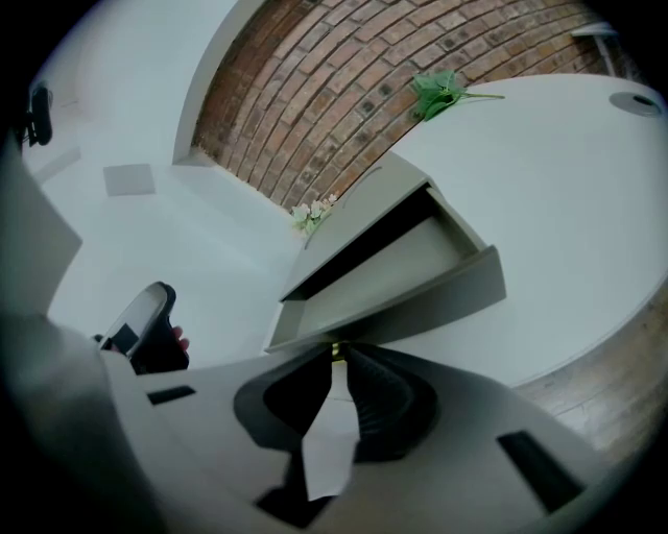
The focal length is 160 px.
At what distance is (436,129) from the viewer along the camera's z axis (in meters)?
0.25

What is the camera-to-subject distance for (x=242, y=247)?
1.815ft

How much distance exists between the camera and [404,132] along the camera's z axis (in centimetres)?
39.6

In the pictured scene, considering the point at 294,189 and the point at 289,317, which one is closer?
the point at 289,317

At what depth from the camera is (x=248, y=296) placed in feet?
1.75

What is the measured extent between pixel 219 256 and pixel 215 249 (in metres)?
0.03

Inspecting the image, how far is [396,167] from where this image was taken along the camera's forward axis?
0.478ft

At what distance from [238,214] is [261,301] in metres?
0.34

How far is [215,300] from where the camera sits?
44.8cm

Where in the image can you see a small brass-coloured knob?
(336, 352)

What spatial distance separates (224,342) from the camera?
0.41 meters

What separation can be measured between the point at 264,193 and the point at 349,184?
36.3 centimetres

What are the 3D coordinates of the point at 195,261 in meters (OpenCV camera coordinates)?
(-0.522, -0.011, 0.455)

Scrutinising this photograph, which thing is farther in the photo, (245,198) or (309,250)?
(245,198)

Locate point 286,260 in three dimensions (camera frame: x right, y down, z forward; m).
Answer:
(-0.198, -0.015, 0.572)

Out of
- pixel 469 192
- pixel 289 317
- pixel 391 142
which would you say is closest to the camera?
pixel 469 192

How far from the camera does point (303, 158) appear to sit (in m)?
0.50

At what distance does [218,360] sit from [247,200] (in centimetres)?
58.7
